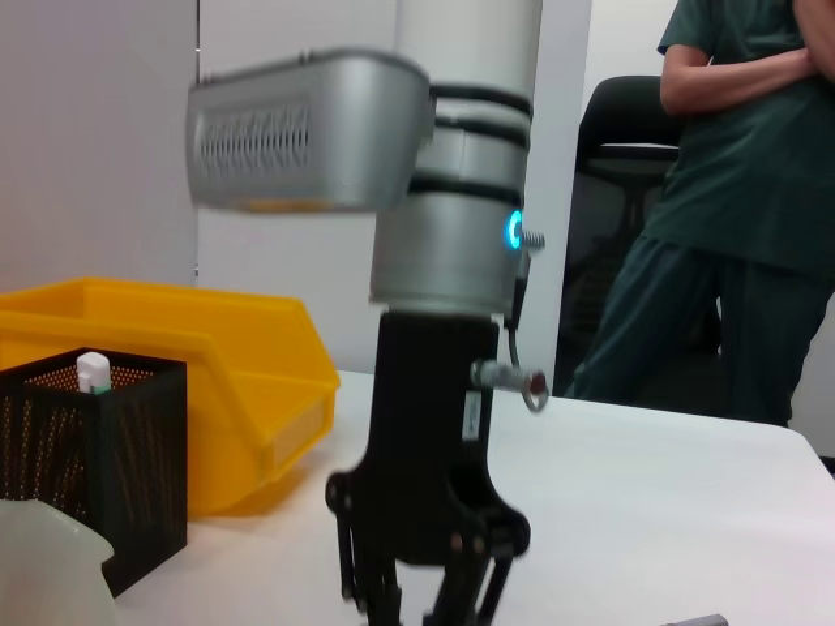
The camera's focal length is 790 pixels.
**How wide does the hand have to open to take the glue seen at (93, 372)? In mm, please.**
Approx. 15 mm.

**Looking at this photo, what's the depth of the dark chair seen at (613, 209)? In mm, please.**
Approx. 2319 mm.

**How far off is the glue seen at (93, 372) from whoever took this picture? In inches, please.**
Approx. 15 in.

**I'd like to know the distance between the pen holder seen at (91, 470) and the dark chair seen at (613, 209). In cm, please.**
Approx. 211 cm.

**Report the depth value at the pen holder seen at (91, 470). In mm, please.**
Approx. 386 mm.

